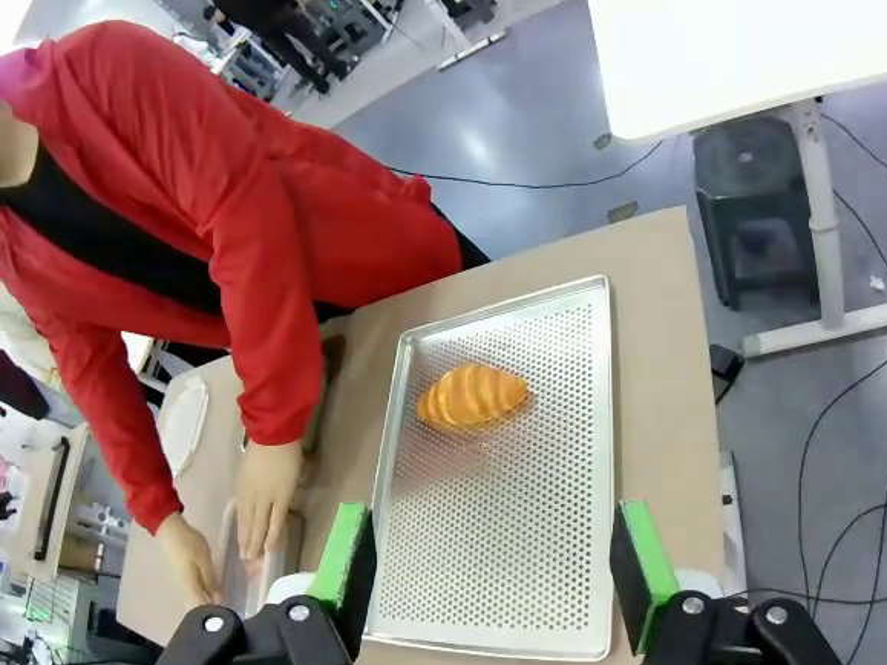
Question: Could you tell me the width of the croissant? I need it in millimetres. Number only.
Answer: 67

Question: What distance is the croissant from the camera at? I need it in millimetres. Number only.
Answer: 601

